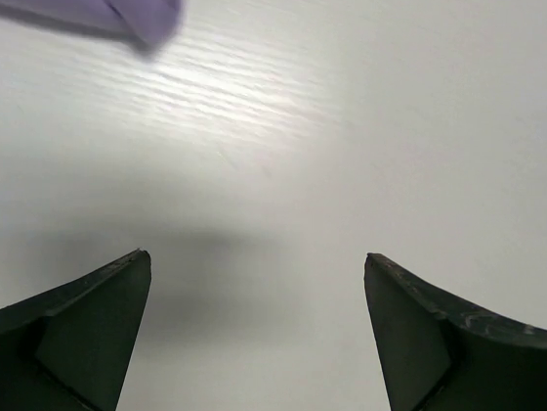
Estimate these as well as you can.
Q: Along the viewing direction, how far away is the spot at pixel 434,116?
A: About 28.3cm.
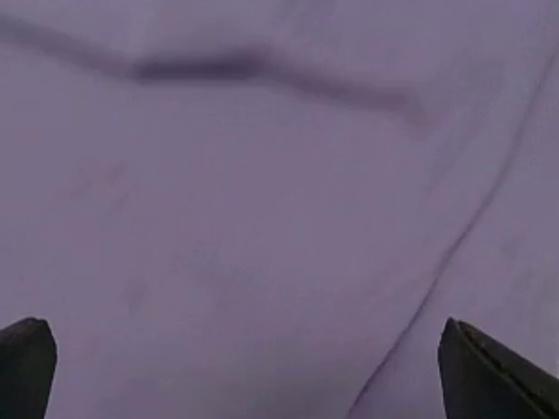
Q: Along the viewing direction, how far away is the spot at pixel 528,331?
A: About 30.4cm.
